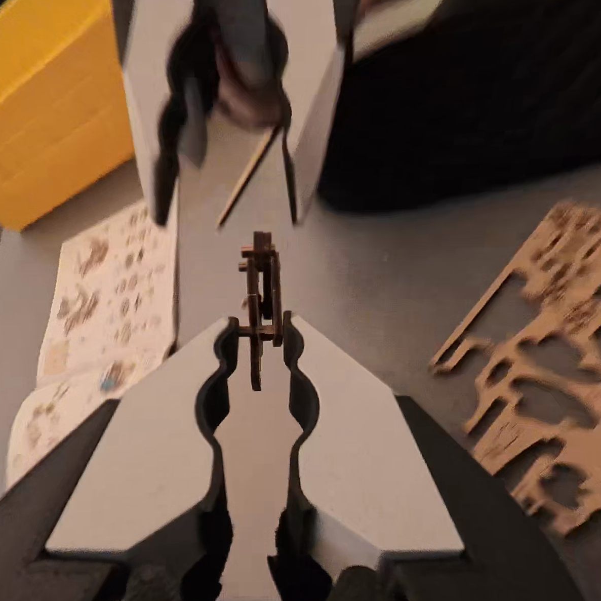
Pixel (x=150, y=298) appears at a camera distance of 11.6 inches.
Pixel (x=138, y=250) has a depth from the camera of 13.0 inches.
The range from the camera to pixel (x=194, y=115) is 7.9 inches.
From where the picture was taken, pixel (x=472, y=58) is about 9.9 inches away.
From where the picture was taken, pixel (x=466, y=27) is about 10.5 inches away.
